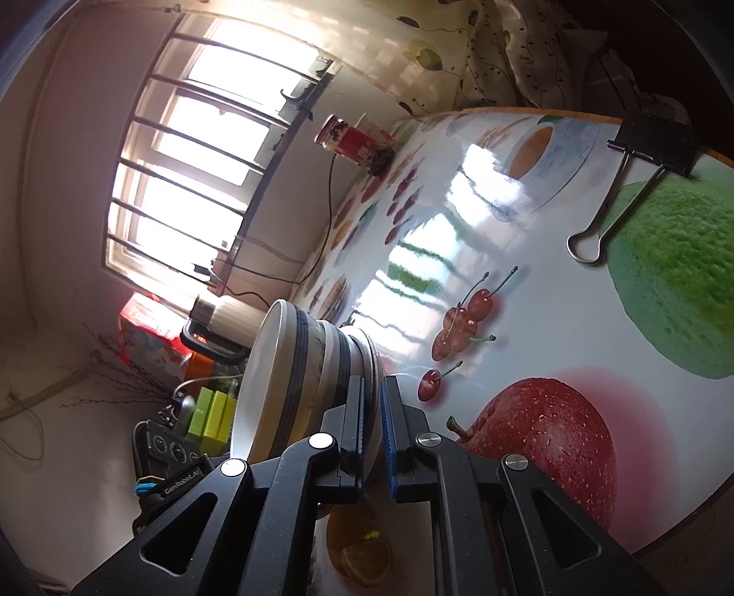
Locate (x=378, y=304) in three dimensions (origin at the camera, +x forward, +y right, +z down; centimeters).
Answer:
(25.4, 1.0, -0.6)

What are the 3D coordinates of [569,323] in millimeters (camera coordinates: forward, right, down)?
(89, 79, 5)

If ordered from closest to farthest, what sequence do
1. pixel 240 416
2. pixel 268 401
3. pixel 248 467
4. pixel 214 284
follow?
pixel 248 467 < pixel 268 401 < pixel 240 416 < pixel 214 284

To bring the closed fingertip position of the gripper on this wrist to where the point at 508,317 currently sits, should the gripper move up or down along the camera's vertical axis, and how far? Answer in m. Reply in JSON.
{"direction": "up", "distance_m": 0.034}

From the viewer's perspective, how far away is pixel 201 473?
0.145 meters

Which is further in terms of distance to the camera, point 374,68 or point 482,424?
point 374,68

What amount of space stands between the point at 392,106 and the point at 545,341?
0.695 m

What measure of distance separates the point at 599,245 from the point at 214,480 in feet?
0.515

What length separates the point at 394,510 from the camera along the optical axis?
125 mm

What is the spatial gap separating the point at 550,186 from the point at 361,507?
0.221 meters

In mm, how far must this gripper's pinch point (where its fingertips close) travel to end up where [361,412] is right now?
29

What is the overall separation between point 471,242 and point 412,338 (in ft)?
0.243

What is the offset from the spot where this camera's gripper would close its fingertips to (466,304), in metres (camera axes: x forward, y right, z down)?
(0.022, 0.055, -0.040)

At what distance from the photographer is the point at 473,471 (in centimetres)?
6.4

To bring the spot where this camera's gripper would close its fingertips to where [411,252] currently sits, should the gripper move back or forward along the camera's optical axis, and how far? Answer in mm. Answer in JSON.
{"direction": "forward", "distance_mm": 107}

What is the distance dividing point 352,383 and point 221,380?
0.831 m

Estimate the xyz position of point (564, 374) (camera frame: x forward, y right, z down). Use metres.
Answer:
(0.083, 0.072, 0.023)

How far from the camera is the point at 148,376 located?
2.996 feet

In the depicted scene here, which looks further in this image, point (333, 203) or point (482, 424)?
point (333, 203)

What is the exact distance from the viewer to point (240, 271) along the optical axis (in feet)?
2.651

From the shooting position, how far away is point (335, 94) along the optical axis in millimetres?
538

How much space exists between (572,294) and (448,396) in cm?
7.8

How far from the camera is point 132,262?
0.814 meters

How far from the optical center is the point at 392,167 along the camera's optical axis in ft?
1.362

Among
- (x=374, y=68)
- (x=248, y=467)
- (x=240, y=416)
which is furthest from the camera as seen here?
(x=374, y=68)

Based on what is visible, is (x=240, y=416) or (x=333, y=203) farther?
(x=333, y=203)

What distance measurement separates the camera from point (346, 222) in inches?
21.16
